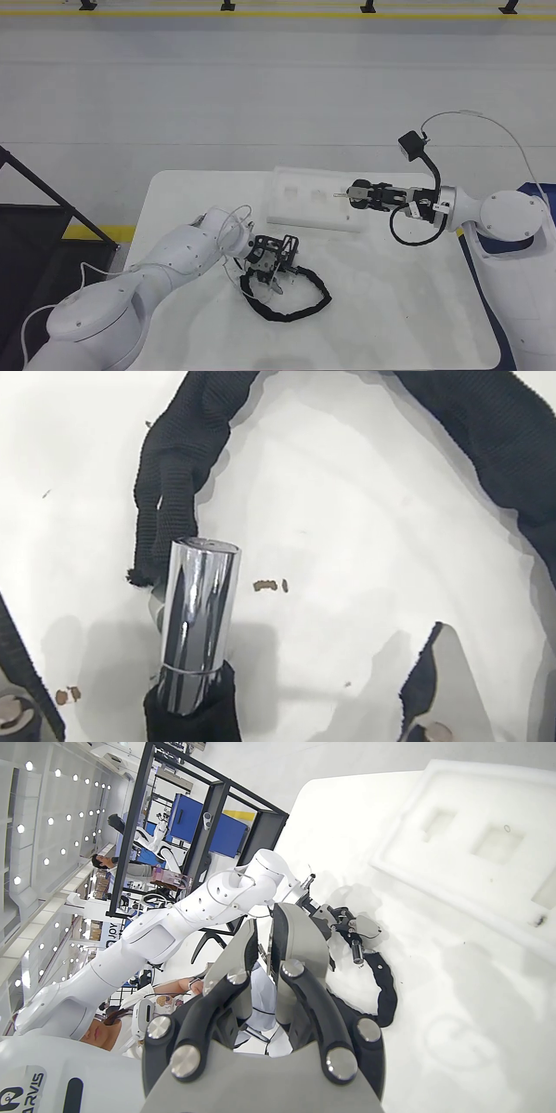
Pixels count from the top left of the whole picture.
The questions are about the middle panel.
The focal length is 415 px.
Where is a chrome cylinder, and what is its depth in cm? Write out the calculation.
Location: (197, 624)
Edge pixels: (161, 622), (227, 632)
Size in pixels = sqrt((227 - 161)**2 + (632 - 622)**2) = 67 px
Physical size ~ 1.9 cm
Depth = focal length * physical size / size in pixels = 415 * 1.9 / 67 = 11.8 cm
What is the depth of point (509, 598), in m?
0.142
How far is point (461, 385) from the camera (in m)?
0.131
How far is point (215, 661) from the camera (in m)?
0.116
